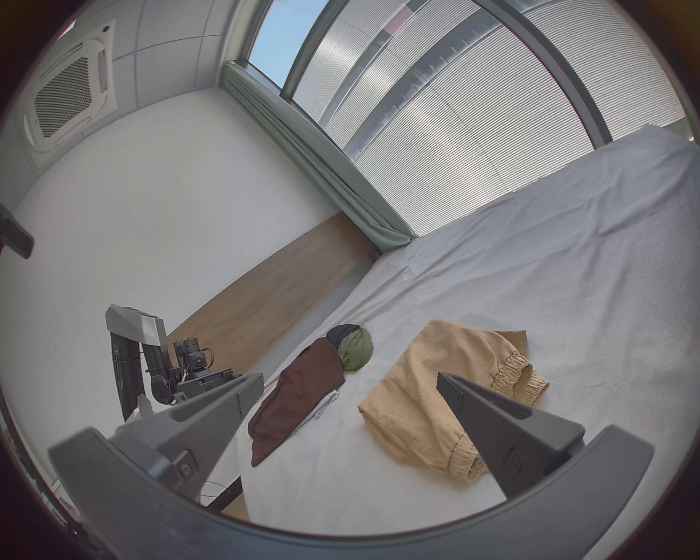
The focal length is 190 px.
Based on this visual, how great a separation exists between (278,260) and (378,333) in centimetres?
78.3

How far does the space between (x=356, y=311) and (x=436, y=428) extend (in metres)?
0.64

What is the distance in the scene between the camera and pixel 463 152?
824mm

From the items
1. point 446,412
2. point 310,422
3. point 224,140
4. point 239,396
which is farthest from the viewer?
point 224,140

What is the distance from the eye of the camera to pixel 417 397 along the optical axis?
0.768 feet

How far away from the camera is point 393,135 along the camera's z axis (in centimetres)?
97.5

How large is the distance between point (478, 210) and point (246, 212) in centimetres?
136.7

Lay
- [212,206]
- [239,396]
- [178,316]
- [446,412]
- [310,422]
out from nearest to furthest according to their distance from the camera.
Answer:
1. [239,396]
2. [446,412]
3. [310,422]
4. [178,316]
5. [212,206]

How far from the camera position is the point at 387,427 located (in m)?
0.24

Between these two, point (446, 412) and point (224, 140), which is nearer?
point (446, 412)

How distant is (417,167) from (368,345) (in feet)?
3.52

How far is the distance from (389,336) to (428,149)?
1.07m

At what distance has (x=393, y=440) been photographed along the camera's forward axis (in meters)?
0.22

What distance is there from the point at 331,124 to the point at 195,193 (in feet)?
3.45

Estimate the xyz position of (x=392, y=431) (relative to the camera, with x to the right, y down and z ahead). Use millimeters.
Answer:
(63, 219, 227)

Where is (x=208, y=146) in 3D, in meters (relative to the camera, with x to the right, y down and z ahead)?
(-1.058, -1.017, 1.029)

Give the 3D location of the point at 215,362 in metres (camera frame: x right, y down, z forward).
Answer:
(-0.656, 0.399, 0.767)

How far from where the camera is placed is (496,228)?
21.82 inches

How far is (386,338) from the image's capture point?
0.52 meters

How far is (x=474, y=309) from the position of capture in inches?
14.17

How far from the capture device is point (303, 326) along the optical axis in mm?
1068

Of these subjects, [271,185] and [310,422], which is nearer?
[310,422]
